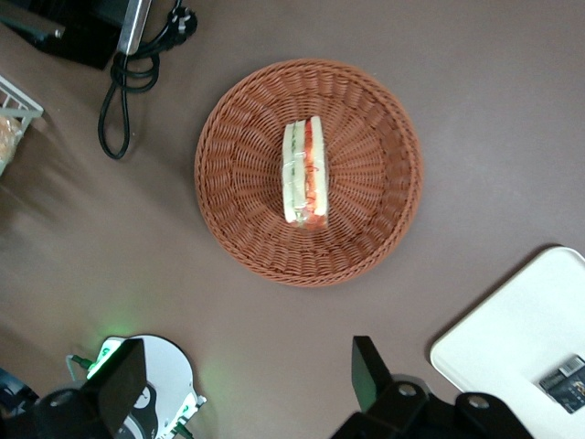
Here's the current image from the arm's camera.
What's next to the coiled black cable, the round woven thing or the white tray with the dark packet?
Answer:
the round woven thing
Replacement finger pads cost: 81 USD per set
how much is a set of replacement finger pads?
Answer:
81 USD
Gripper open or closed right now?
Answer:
It's open, with the two black fingers well apart.
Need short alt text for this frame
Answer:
Overhead view of a wrapped sandwich in a wicker basket
What is the depth value of the sandwich at (x=303, y=171)?
Answer:
16.5 inches or so.
Of the basket at (x=248, y=182) and the spot at (x=317, y=75), which has the smaller depth?
Answer:
The nearer one is the spot at (x=317, y=75).
